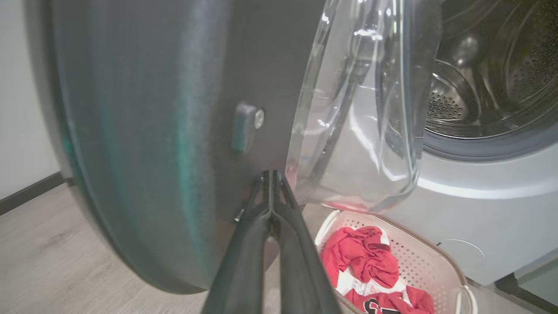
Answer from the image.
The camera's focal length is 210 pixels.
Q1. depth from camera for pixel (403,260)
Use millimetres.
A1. 520

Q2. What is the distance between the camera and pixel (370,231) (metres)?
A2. 0.526

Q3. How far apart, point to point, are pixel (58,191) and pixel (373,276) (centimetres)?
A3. 97.2

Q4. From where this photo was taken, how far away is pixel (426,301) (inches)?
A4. 17.8

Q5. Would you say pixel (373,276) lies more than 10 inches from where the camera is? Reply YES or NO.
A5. YES

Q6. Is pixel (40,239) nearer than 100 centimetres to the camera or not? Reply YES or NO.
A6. YES

